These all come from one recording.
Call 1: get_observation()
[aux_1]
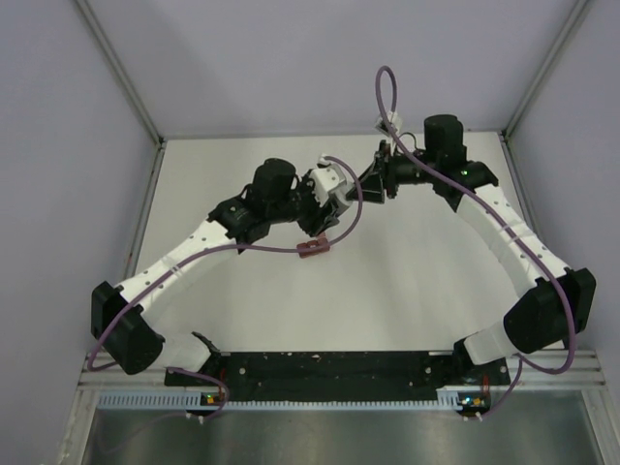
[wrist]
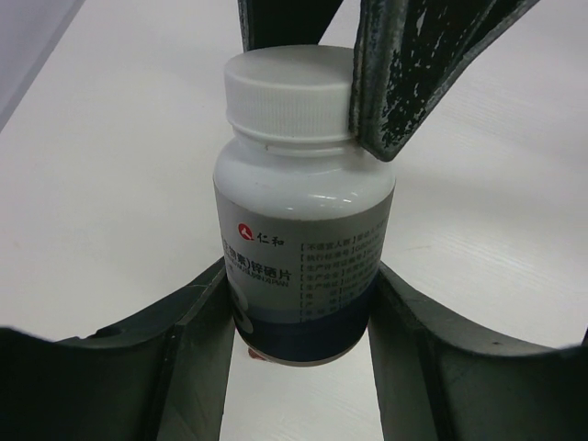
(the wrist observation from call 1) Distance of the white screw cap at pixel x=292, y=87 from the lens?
0.072 m
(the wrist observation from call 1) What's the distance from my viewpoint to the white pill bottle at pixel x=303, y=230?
0.083 m
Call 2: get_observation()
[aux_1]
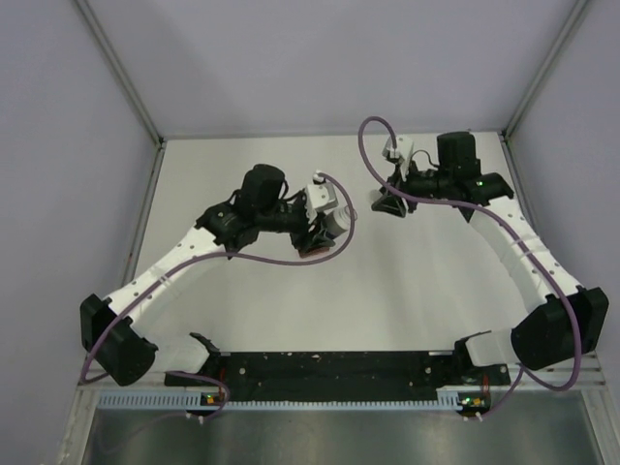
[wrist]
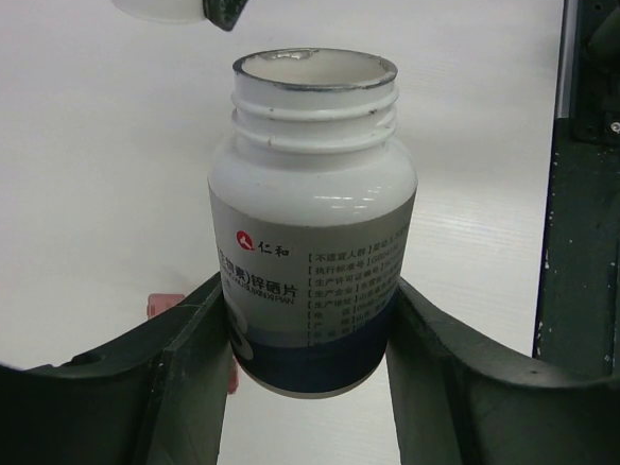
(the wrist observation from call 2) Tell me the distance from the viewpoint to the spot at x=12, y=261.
0.393 m
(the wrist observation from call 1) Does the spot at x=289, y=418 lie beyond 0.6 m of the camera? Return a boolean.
false
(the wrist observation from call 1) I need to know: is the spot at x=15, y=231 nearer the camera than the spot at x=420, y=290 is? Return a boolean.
false
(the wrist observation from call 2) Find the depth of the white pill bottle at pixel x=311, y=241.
0.083 m
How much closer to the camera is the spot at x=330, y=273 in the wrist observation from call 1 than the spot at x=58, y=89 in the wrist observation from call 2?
0.340 m
